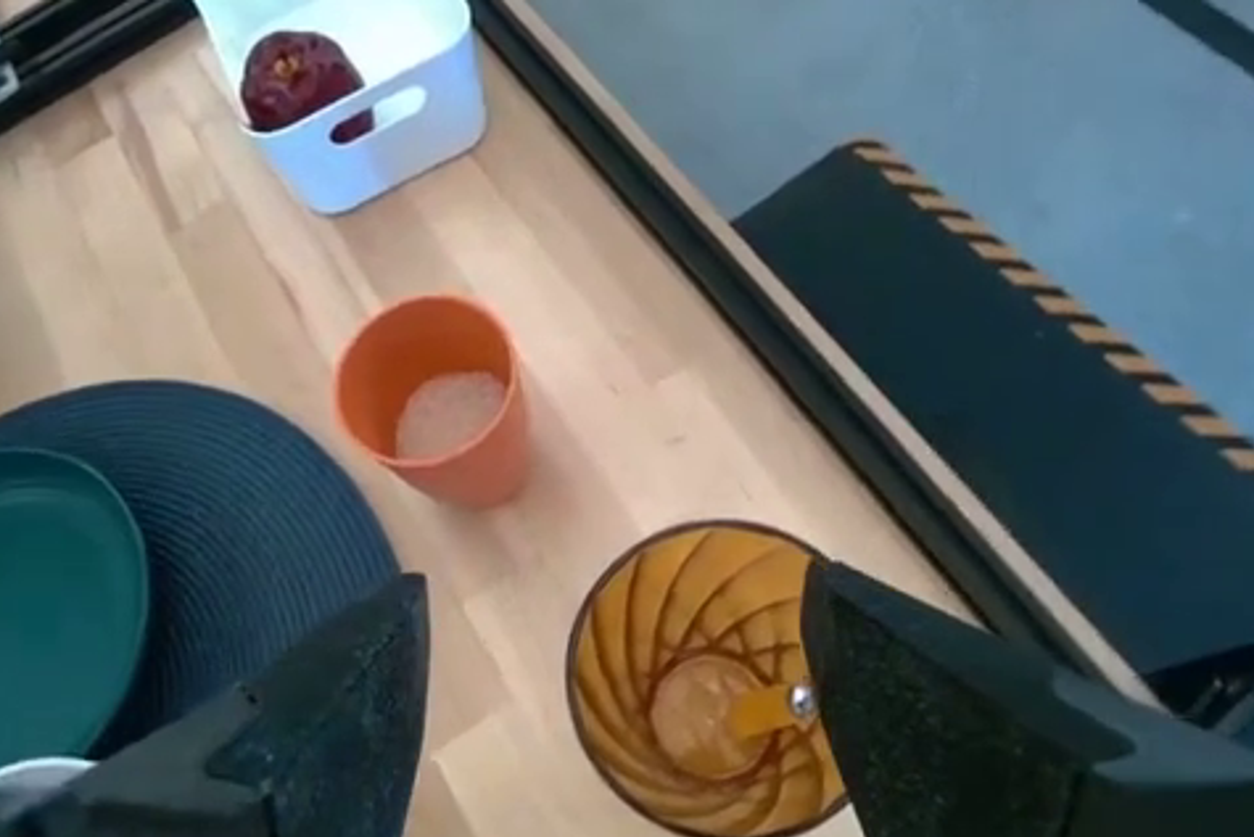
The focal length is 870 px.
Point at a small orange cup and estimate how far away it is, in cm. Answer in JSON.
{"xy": [434, 339], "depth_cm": 40.1}
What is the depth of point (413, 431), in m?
0.427
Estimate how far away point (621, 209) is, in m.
0.498
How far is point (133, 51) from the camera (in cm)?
62.8
